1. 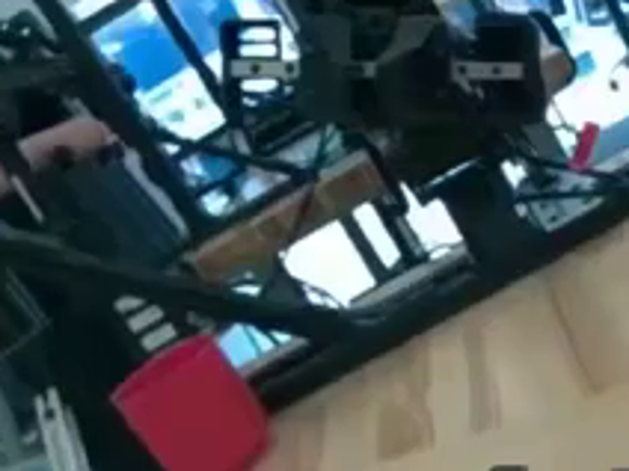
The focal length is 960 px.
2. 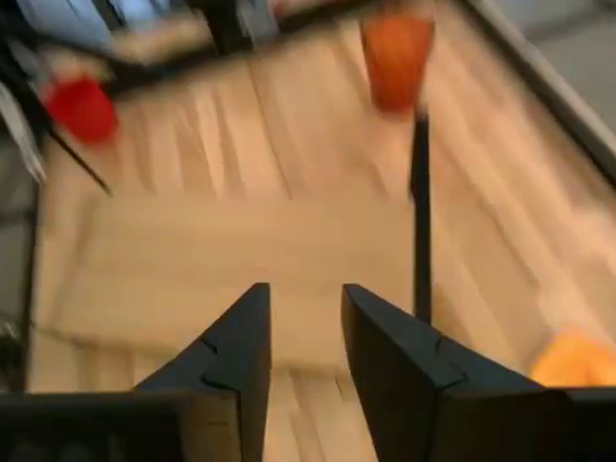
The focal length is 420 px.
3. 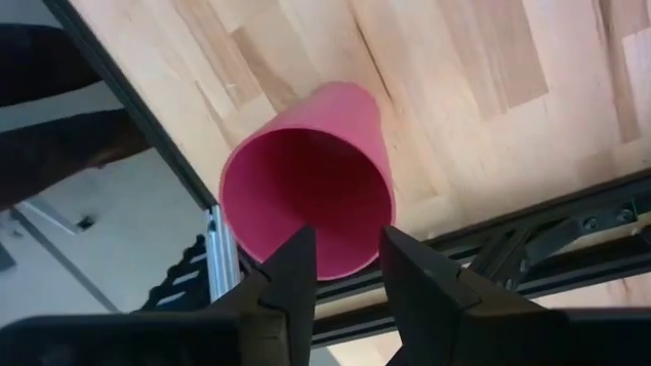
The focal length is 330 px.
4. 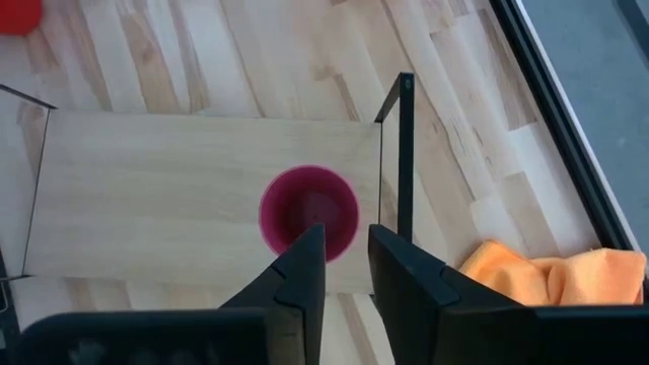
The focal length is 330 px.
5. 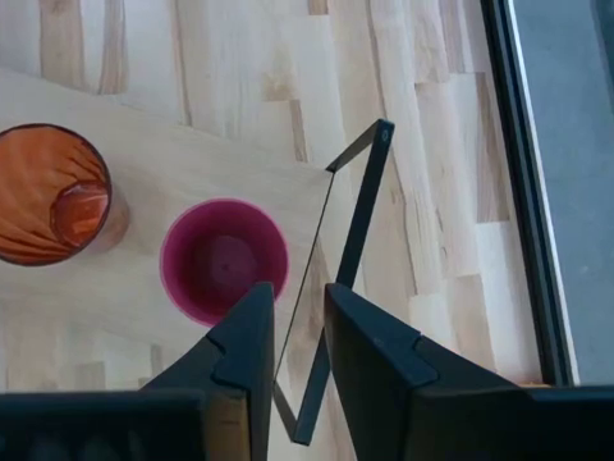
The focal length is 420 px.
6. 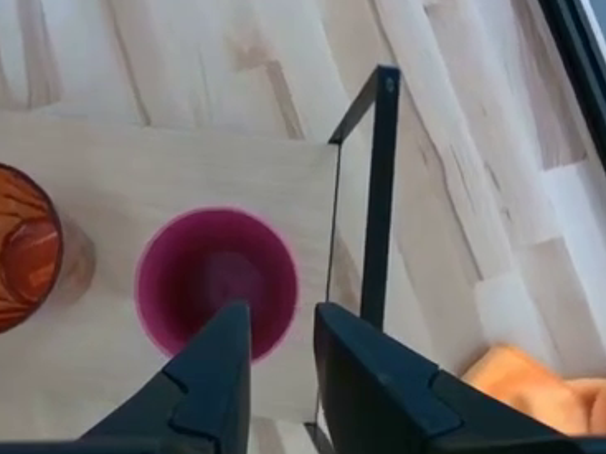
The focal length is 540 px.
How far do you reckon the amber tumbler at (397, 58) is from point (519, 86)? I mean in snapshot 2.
Just about 19.0 centimetres.
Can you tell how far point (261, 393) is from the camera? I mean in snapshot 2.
Roughly 7.8 centimetres.
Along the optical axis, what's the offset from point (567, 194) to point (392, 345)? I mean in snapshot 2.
My estimate is -42.6 centimetres.
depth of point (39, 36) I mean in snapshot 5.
The camera is 40.1 centimetres from point (39, 36).
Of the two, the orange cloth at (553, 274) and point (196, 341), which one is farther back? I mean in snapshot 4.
The more distant is the orange cloth at (553, 274).
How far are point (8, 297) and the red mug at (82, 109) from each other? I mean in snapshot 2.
Somewhere around 29.8 centimetres.
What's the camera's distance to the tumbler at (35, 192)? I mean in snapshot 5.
About 29.8 centimetres.
